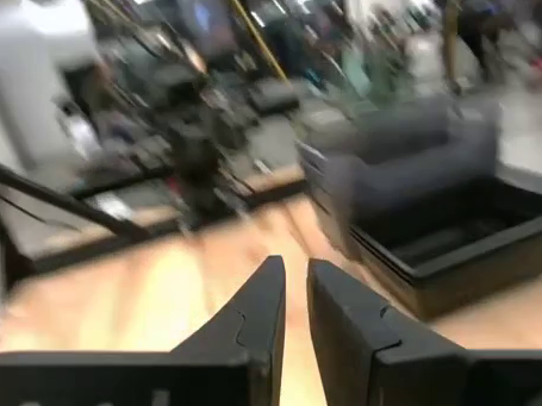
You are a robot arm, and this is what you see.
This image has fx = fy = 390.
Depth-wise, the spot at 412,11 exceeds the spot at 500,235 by 139.1 inches.
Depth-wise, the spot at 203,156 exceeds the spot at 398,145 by 6.0 inches.
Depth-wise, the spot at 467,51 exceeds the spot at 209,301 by 136.2 inches.
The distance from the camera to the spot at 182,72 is 20.8 inches.
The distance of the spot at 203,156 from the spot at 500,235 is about 18.5 inches.
